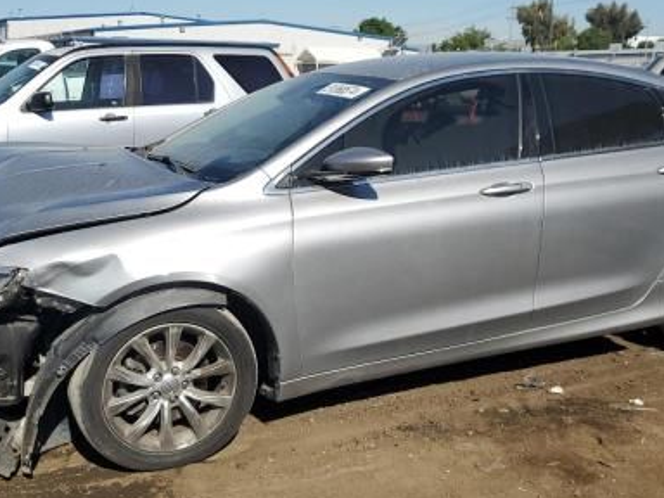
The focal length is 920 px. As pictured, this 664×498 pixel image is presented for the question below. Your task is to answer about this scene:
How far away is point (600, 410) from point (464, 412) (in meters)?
0.68

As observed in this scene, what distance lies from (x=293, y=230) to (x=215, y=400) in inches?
31.4

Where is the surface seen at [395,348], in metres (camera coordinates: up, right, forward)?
(-0.47, 0.30, 4.28)

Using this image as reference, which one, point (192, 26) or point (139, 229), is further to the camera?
point (192, 26)

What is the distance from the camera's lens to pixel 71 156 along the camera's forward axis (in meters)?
4.98

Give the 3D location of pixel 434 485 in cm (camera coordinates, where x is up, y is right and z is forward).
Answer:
(-97, 42, 376)

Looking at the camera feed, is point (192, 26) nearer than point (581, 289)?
No

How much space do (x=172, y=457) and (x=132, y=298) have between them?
714mm

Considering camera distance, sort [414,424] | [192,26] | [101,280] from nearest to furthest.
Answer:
[101,280]
[414,424]
[192,26]

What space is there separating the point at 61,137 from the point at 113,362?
17.6ft

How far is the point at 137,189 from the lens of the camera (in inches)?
160

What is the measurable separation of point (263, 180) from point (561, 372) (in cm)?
209

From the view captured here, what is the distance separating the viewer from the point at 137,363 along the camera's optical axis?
3820 millimetres

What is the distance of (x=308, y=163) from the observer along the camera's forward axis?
412 centimetres

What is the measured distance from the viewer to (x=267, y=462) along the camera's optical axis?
4001 millimetres

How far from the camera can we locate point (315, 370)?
13.5 feet

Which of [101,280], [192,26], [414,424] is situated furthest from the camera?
[192,26]

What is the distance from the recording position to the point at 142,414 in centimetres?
386

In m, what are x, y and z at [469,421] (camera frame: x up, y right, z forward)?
(-0.82, 0.66, 4.36)

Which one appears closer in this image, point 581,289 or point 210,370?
point 210,370

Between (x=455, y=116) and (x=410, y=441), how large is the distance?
1585mm

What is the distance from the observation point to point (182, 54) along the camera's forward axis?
916cm

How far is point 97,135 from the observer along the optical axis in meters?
8.72
